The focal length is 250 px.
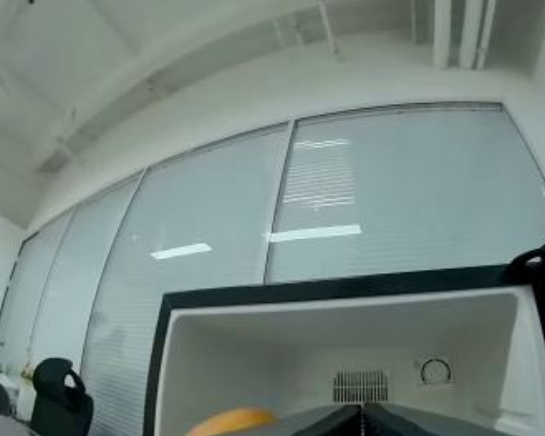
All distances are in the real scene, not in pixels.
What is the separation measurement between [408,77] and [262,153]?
3.001ft

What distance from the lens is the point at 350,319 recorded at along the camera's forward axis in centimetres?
22.0

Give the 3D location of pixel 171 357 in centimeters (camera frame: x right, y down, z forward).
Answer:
(-12.6, 15.0, 26.9)

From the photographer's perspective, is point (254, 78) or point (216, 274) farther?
point (254, 78)

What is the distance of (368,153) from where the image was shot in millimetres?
1007

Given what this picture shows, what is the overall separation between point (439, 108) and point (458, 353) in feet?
3.90

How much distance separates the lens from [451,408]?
227 mm

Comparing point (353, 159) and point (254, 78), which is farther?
point (254, 78)

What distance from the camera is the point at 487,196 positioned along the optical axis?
2.198 feet

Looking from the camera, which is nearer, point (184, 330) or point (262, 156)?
point (184, 330)

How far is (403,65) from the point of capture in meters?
1.33

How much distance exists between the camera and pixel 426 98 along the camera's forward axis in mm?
1076

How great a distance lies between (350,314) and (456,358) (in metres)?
0.24

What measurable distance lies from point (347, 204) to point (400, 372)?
0.67 metres

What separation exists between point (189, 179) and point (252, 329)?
1.28 metres

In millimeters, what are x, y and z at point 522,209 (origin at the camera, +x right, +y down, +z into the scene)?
(828, -84, 583)

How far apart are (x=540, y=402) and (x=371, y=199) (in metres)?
0.83

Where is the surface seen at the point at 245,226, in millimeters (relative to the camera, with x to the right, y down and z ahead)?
(-105, 32, 1041)

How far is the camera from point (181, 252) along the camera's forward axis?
113.4 centimetres

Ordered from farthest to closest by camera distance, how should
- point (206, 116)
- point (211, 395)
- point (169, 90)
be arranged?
point (169, 90)
point (206, 116)
point (211, 395)

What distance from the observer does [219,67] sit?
2365mm

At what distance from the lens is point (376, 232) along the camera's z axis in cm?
77.5

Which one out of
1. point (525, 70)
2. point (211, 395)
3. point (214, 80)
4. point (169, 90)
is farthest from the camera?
point (169, 90)
